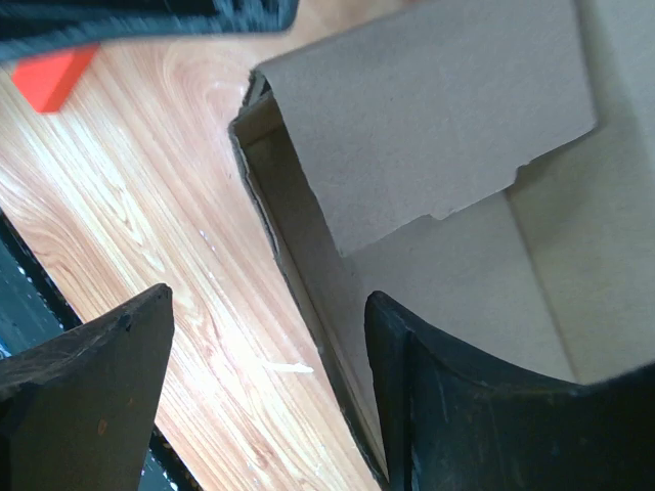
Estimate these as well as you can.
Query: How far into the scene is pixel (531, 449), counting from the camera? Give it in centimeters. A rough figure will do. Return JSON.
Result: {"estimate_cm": 6}
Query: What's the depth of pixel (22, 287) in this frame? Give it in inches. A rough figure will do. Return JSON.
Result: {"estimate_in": 11}
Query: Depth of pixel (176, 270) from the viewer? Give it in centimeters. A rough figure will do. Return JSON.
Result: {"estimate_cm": 24}
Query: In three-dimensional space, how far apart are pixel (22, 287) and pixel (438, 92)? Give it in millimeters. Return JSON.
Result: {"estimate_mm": 294}
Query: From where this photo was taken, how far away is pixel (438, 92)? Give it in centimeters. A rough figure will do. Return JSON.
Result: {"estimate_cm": 11}
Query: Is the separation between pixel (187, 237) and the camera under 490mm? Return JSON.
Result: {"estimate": true}
